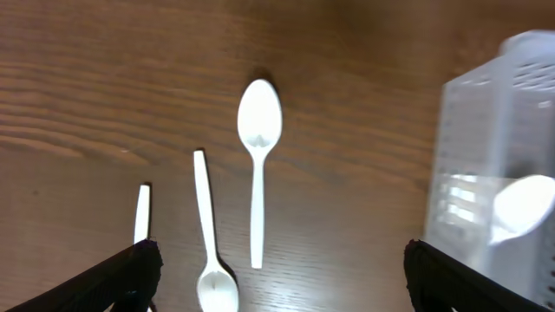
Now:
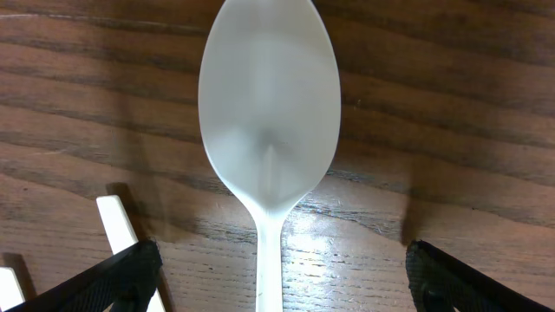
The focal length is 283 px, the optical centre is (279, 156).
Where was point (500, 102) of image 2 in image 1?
[335, 117]
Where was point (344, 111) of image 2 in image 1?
[284, 120]
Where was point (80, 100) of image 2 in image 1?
[193, 116]
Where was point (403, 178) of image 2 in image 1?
[307, 145]
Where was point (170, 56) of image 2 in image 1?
[227, 102]
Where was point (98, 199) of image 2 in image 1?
[193, 152]
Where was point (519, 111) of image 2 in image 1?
[342, 120]
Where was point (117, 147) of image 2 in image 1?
[203, 133]
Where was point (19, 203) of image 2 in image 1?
[158, 157]
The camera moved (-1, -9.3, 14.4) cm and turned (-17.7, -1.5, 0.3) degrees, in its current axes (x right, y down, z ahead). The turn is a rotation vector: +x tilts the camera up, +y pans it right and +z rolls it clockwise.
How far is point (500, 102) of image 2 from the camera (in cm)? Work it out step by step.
In image 1: (335, 117)
Lens distortion: small
Corrected for the turn = (335, 117) rotated by (17.7, 1.5, -0.3) degrees = (348, 20)
Parallax in x = 348 - 500 = -152 px
Pixels from centre = 348 - 279 = 69 px
Depth = (focal length × move right - pixels from centre × move ahead) / parallax = (283 × (-1) - 69 × 14.4) / (-152) = (-283 - 993.6) / (-152) = -1276.6 / (-152) = 8.4 cm
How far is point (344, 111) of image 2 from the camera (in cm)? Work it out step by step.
In image 1: (284, 120)
Lens distortion: small
Corrected for the turn = (284, 120) rotated by (17.7, 1.5, -0.3) degrees = (292, 24)
Parallax in y = 24 - 111 = -87 px
Pixels from centre = 24 - 156 = -132 px
Depth = (focal length × move down - pixels from centre × move ahead) / parallax = (283 × (-9.3) - (-132) × 14.4) / (-87) = (-2631.9 - (-1900.8)) / (-87) = -731.1 / (-87) = 8.4 cm
